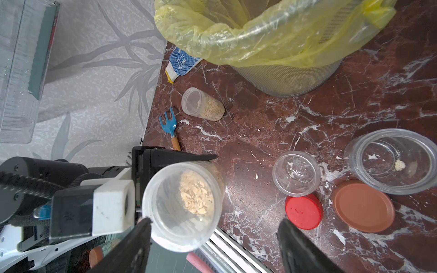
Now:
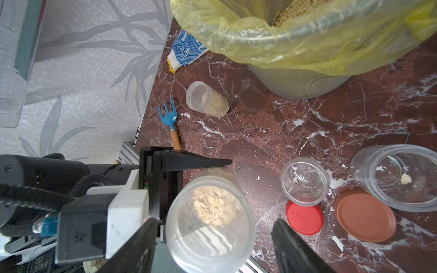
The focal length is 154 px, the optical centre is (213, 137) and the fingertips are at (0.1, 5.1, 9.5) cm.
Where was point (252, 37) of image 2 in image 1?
[219, 39]
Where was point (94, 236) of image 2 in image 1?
[82, 216]
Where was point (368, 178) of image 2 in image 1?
[356, 165]
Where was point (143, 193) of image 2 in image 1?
[127, 182]
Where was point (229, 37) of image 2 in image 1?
[202, 42]
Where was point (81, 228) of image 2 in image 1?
[70, 210]
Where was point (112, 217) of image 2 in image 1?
[97, 199]
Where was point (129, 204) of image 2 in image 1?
[112, 188]
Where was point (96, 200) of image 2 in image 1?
[86, 187]
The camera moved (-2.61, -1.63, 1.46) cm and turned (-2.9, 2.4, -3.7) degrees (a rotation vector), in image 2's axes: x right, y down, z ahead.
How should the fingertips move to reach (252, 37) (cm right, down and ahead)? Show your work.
In image 1: (219, 39)
Lens distortion: small
With the camera's turn undone = (219, 39) rotated by (2.9, -2.4, 3.7) degrees = (219, 28)
Shift in x = 219 - 252 = -33 px
Pixels from centre = 219 - 213 = 6 px
Depth = (focal length * move right - pixels from centre * move ahead) / shift = (154 * (-2.61) - 6 * 1.46) / (-33) = (-401.94 - 8.76) / (-33) = -410.7 / (-33) = 12.4 cm
Right of the camera ~ 3.2 cm
Down from the camera ~ -7.5 cm
From the fingertips = (right, down, depth) - fingertips = (3.2, -7.5, 12.4) - (0.1, 5.1, 9.5) = (3.1, -12.6, 2.9) cm
Between the fingers? no
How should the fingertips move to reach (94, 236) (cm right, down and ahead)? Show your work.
In image 1: (82, 216)
Lens distortion: small
With the camera's turn undone = (82, 216) rotated by (2.9, -2.4, 3.7) degrees = (69, 200)
Shift in y = 200 - 236 = -36 px
Pixels from centre = 200 - 137 = 63 px
Depth = (focal length * move down - pixels from centre * move ahead) / shift = (154 * (-1.63) - 63 * 1.46) / (-36) = (-251.02 - 91.98) / (-36) = -343 / (-36) = 9.5 cm
Right of the camera ~ -7.4 cm
Down from the camera ~ 5.7 cm
From the fingertips = (right, down, depth) - fingertips = (-7.4, 5.7, 9.5) - (0.1, 5.1, 9.5) = (-7.5, 0.6, 0.0) cm
Between the fingers? no
